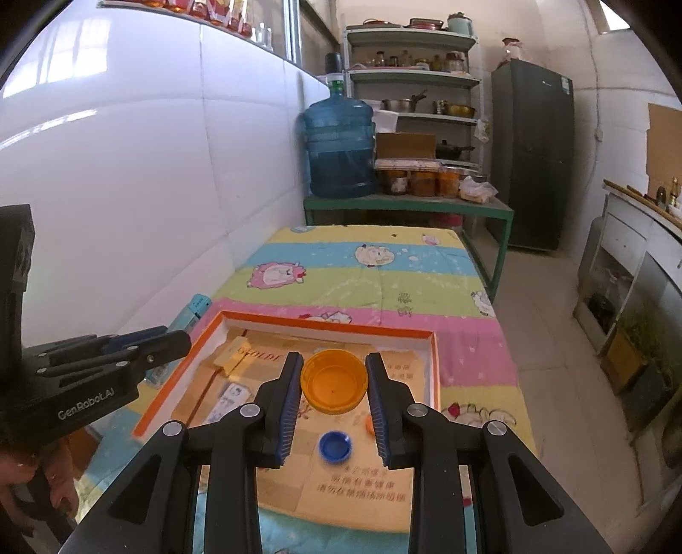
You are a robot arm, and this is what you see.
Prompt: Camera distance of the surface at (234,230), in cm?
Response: About 54.6 cm

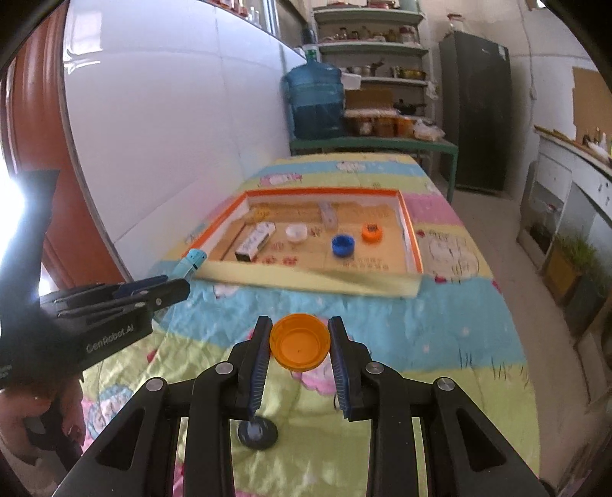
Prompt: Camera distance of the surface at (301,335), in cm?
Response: About 11.6 cm

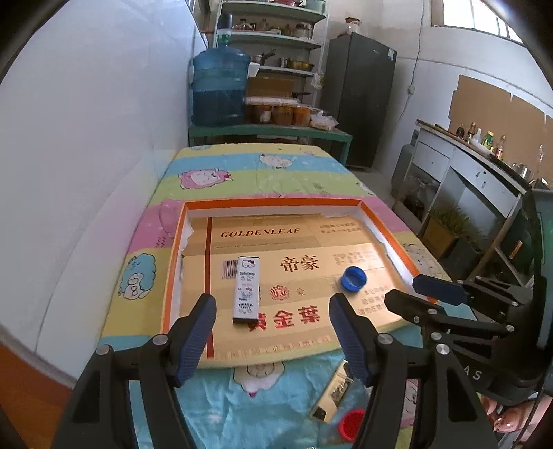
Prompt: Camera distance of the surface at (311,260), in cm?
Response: About 26.7 cm

